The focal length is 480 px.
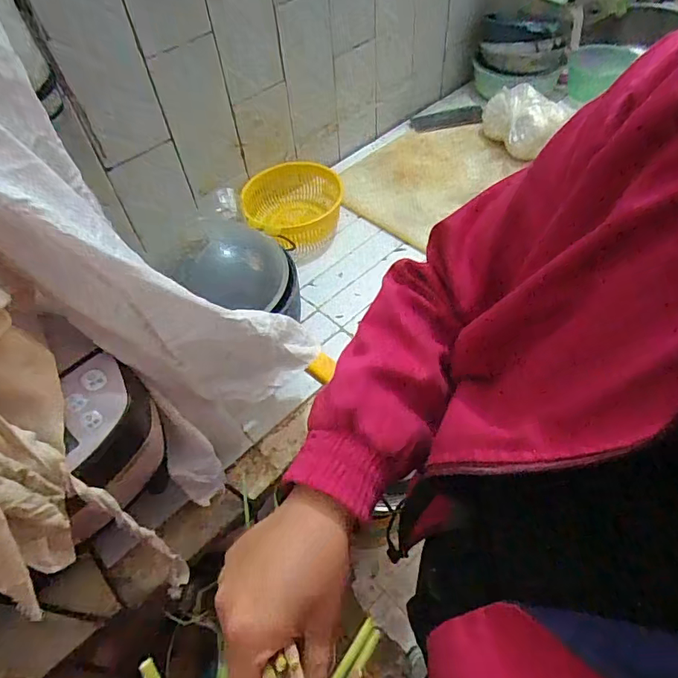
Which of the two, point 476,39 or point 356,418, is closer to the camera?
point 356,418

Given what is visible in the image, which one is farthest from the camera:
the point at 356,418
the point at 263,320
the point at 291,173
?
the point at 291,173

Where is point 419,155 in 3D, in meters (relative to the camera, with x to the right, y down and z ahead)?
(0.183, -0.421, 1.105)

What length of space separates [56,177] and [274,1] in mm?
598

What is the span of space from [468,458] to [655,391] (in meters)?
0.101

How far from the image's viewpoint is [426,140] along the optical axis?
3.743 ft

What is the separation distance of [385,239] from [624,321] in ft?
2.517

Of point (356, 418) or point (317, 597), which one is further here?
point (356, 418)

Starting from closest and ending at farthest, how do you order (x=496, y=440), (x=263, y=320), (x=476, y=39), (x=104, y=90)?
(x=496, y=440)
(x=263, y=320)
(x=104, y=90)
(x=476, y=39)

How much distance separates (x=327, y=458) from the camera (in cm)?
30.9

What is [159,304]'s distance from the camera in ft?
1.460

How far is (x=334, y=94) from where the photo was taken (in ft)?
3.286

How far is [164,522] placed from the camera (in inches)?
25.26

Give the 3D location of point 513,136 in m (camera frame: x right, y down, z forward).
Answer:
(0.361, -0.421, 1.006)

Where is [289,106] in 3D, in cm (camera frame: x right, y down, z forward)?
(-9.9, -46.6, 95.9)

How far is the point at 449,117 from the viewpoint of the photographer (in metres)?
1.177

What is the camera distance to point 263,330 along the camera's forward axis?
56.0 cm

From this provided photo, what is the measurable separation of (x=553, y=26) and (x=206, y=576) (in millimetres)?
1328

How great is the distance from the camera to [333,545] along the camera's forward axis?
29.8cm

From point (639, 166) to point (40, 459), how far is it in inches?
17.41

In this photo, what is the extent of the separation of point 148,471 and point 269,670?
0.310 meters

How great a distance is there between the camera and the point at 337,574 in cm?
29.3
